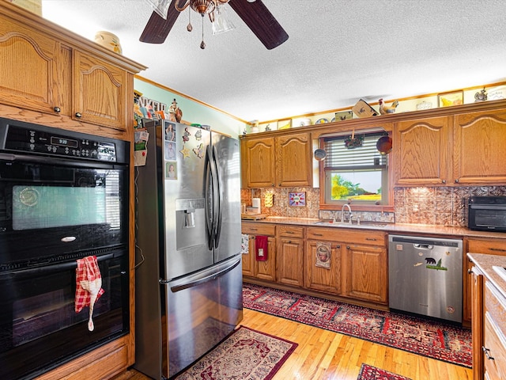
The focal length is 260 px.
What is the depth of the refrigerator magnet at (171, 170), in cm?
177.1
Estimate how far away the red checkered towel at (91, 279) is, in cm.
147.9
